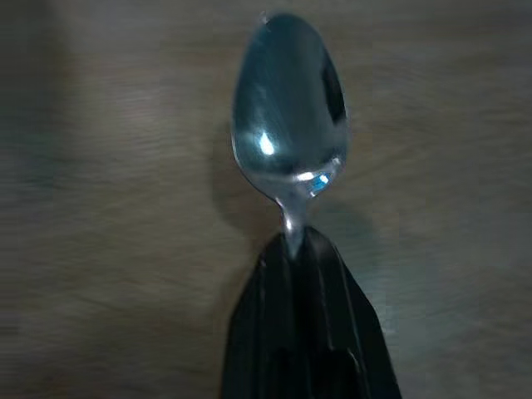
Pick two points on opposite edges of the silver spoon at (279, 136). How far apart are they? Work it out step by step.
Physical size: about 3.7 cm
Edge pixels: (232, 136), (347, 136)
Size in the image = 347 - 232 = 115 px
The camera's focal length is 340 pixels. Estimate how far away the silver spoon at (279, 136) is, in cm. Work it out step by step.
Distance from the camera = focal length * physical size / size in the image = 340 * 3.7 / 115 = 10.9 cm
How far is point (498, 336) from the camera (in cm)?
10.8
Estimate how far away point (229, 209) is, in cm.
11.8
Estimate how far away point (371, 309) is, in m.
0.074
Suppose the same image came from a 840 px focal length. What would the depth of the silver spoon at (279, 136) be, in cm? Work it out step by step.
Distance from the camera = focal length * physical size / size in the image = 840 * 3.7 / 115 = 27.0 cm
